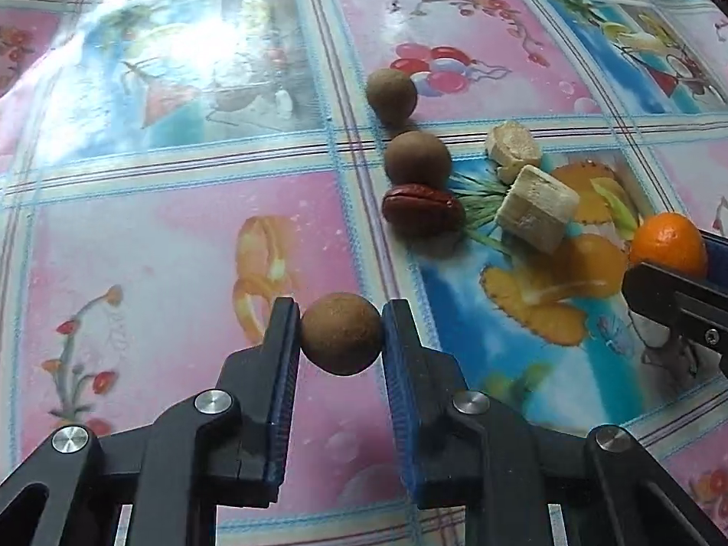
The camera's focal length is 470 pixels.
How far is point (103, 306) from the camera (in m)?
0.150
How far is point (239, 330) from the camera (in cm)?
15.1
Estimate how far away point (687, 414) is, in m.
0.136
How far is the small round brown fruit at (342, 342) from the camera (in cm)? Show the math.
Actual size ≈ 2.1 cm
Edges: (342, 292), (342, 376)
Apparent size = 376 - 292 = 84 px
Depth = focal length × actual size / apparent size = 470 × 2.1 / 84 = 11.8 cm
